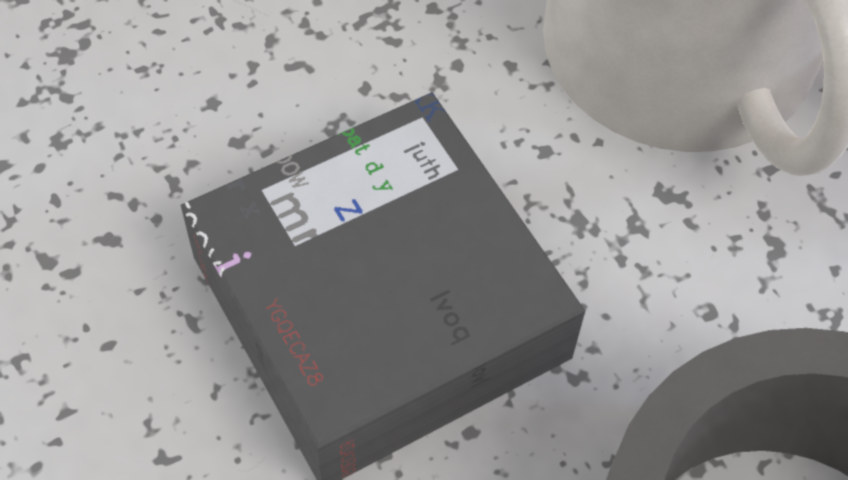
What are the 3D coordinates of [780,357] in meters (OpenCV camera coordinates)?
(0.082, 0.027, 0.311)

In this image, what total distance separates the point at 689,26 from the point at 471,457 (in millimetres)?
124

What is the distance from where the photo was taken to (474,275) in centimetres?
34.1

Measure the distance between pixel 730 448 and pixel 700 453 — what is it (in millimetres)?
11

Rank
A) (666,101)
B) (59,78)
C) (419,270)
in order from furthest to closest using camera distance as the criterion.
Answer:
(59,78)
(666,101)
(419,270)

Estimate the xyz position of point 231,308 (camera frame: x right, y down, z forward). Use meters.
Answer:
(-0.049, 0.018, 0.348)

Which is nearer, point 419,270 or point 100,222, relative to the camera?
point 419,270

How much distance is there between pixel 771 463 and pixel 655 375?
37 mm

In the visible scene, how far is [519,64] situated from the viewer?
0.412 meters

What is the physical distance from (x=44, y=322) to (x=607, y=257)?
0.508 ft

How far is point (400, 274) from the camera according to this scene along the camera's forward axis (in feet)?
1.117

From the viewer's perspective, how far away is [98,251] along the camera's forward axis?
0.376 metres

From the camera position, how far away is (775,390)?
316 millimetres

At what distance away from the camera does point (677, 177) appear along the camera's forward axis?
39.2 centimetres

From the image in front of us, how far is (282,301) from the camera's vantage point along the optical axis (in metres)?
0.336

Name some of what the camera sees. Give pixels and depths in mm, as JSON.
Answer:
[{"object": "box", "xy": [381, 285], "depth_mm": 339}]

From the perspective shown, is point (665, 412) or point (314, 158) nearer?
point (665, 412)

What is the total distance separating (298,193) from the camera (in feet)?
1.154
